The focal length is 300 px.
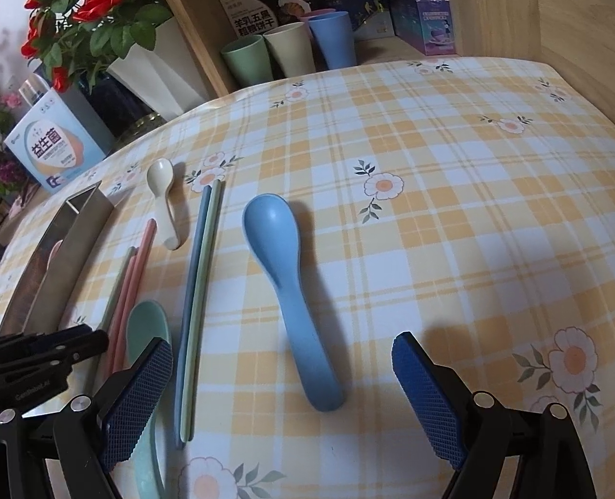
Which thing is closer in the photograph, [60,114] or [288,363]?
[288,363]

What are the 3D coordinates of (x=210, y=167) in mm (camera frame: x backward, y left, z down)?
(-306, 104, -91)

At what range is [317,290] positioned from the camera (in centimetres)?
17.8

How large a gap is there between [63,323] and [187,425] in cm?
20.1

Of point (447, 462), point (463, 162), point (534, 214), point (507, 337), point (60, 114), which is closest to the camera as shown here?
point (447, 462)

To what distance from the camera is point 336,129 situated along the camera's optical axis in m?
0.284

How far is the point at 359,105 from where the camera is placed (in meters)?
0.306

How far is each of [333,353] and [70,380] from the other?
0.742 ft

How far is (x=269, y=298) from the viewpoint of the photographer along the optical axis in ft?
0.602

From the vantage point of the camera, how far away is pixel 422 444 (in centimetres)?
11.0

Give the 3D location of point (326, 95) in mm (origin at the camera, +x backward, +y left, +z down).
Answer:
(-346, -27, -197)

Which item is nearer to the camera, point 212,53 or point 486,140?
point 486,140

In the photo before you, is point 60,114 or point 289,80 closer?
point 289,80

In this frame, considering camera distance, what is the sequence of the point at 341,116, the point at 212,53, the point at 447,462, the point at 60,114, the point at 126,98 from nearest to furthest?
the point at 447,462 < the point at 341,116 < the point at 212,53 < the point at 60,114 < the point at 126,98

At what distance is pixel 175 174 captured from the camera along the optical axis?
32.2 cm

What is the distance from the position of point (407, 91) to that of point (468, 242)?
229 millimetres

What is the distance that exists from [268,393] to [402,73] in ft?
1.321

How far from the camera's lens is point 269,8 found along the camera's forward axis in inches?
17.36

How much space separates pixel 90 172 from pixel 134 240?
0.364m

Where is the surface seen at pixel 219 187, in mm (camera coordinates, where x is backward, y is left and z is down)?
(-268, 82, -59)

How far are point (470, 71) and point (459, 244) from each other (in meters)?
0.311

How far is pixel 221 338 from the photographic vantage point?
0.174 m

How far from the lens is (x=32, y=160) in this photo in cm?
50.4
